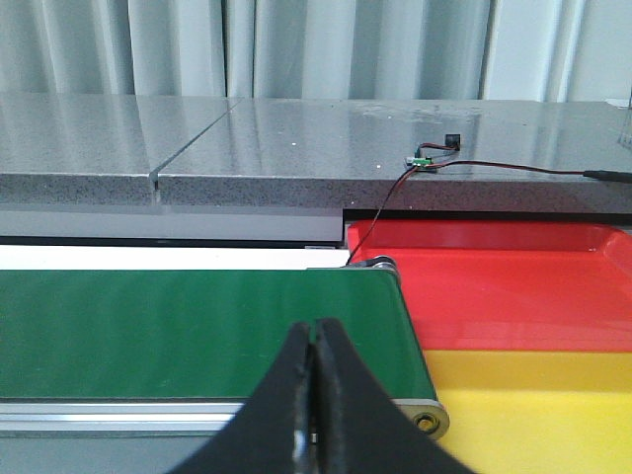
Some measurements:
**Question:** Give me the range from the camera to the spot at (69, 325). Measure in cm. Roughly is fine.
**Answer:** The camera is 34 cm from the spot at (69, 325).

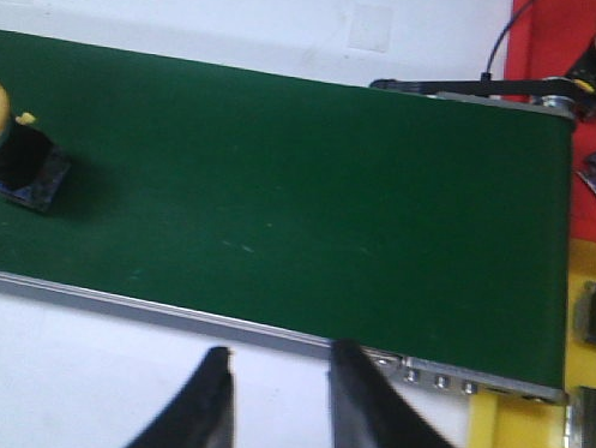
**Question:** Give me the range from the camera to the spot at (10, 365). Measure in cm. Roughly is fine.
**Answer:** The camera is 36 cm from the spot at (10, 365).

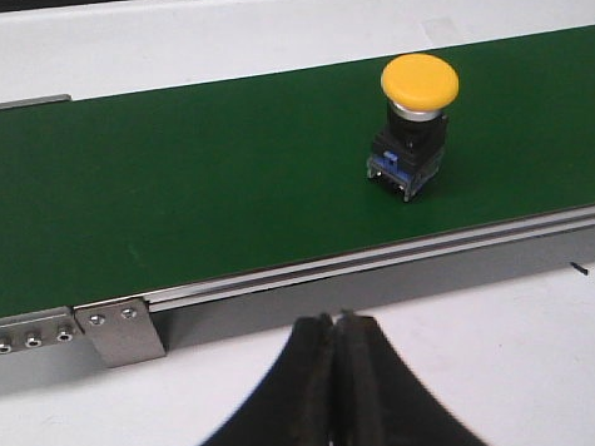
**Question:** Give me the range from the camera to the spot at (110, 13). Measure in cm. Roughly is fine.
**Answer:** The camera is 56 cm from the spot at (110, 13).

